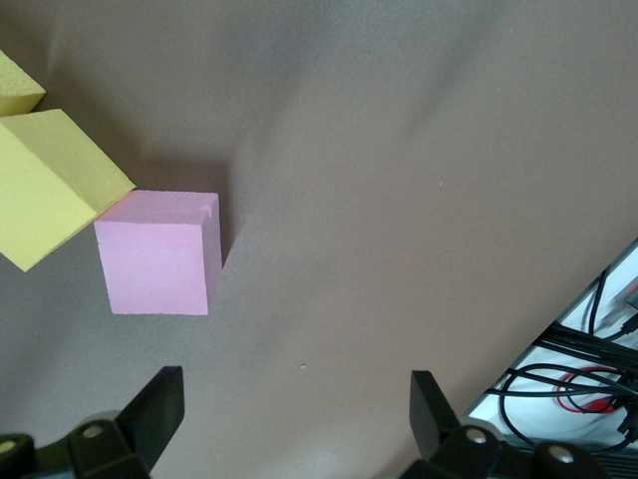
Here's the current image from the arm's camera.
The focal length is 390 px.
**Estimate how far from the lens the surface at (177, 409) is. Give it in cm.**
14.5

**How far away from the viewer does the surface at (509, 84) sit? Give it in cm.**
26.1

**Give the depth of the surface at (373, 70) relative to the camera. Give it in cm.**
25.0

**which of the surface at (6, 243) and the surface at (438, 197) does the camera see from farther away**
surface at (438, 197)

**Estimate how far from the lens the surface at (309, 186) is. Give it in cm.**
27.8

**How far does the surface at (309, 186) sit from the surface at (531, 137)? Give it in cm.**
16.5

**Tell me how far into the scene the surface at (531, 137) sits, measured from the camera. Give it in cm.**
27.8

